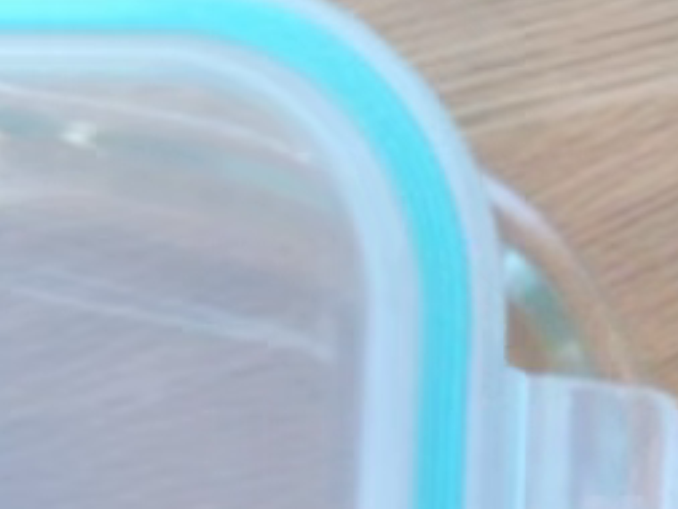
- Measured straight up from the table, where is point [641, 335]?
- 0.0 centimeters
